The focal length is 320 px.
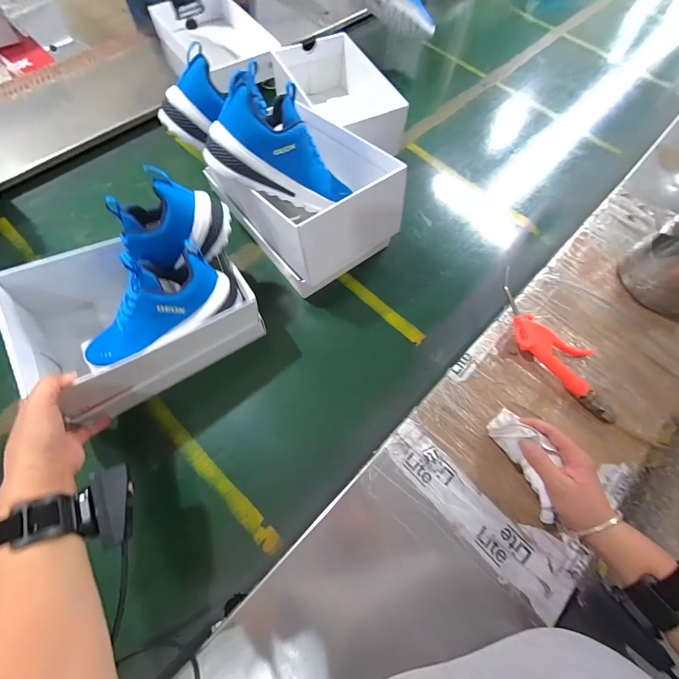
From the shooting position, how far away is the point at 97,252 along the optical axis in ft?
1.53

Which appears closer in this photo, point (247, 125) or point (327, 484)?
point (247, 125)

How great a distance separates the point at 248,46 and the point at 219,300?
0.76 meters

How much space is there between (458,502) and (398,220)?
41.2cm

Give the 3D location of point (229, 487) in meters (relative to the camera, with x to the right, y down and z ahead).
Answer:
(-0.142, 0.192, 0.414)

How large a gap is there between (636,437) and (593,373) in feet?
0.33

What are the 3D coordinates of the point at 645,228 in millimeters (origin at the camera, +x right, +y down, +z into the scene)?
(563, -204, 586)

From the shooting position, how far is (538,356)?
0.47m

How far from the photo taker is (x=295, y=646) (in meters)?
0.34

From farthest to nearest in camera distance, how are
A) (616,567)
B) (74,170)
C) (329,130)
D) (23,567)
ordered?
(74,170) → (329,130) → (616,567) → (23,567)

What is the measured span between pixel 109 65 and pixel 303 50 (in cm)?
45.9

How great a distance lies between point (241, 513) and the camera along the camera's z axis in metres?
0.40

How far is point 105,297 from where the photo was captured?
0.48m

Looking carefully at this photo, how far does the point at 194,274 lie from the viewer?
38.1 cm

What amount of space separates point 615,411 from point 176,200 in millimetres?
650

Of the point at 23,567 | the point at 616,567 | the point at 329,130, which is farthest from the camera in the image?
the point at 329,130

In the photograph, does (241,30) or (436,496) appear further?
(241,30)

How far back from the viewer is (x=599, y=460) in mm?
447

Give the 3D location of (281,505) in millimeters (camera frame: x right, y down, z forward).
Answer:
(-80, 231, 443)

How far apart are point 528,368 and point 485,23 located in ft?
6.09

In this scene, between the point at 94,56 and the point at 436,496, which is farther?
the point at 94,56

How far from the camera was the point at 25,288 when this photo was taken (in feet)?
1.30

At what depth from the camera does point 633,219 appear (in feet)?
2.01
